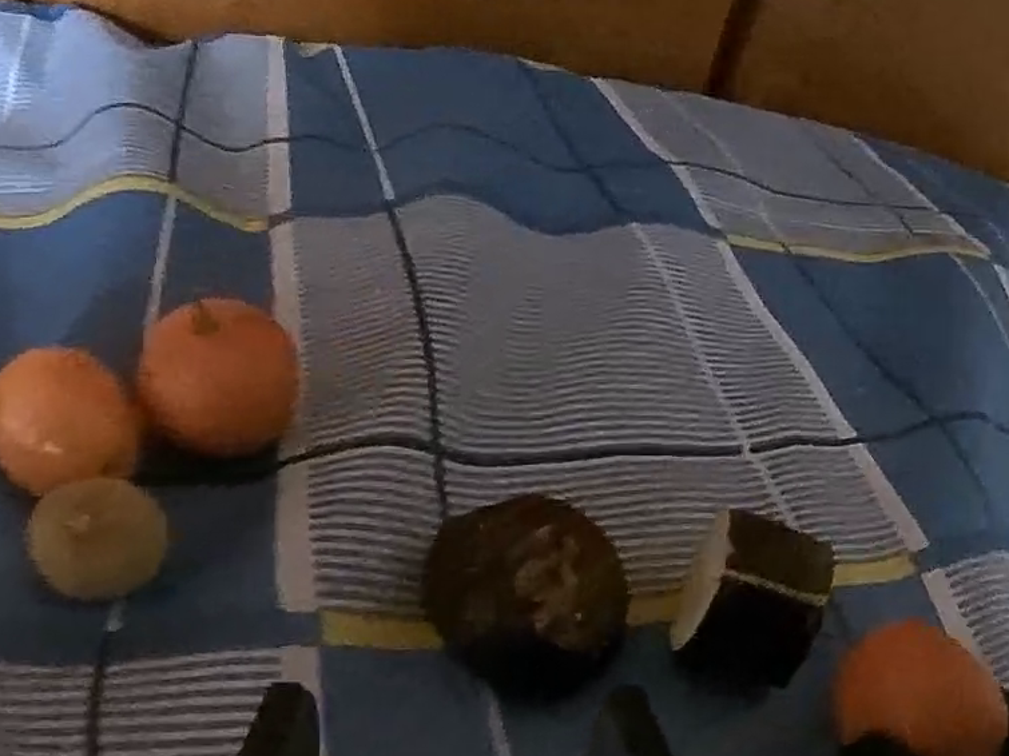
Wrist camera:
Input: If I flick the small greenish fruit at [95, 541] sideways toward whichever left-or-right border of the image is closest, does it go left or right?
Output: left
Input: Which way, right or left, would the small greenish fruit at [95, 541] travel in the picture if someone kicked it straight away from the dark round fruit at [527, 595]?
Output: left
